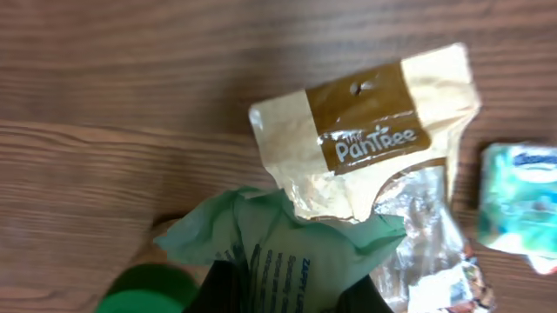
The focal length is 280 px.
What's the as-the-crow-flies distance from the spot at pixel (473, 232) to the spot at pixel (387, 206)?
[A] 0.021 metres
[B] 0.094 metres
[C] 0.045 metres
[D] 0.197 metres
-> [B] 0.094 metres
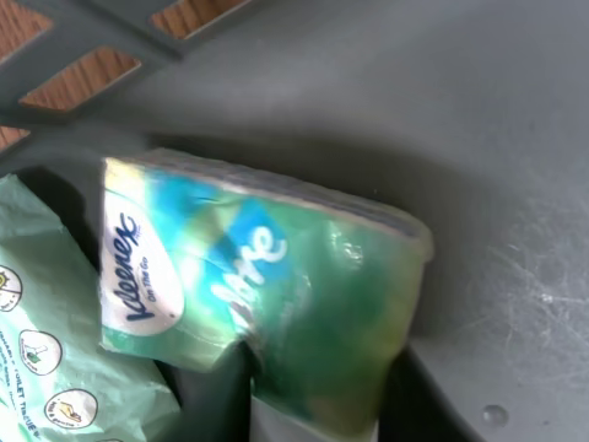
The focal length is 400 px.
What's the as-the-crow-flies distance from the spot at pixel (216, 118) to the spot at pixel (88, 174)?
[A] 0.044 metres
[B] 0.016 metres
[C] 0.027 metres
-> [A] 0.044 metres
